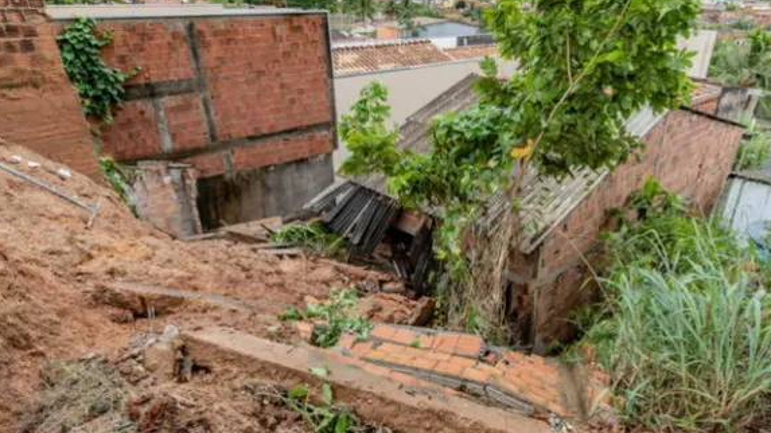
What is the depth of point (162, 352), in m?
2.127
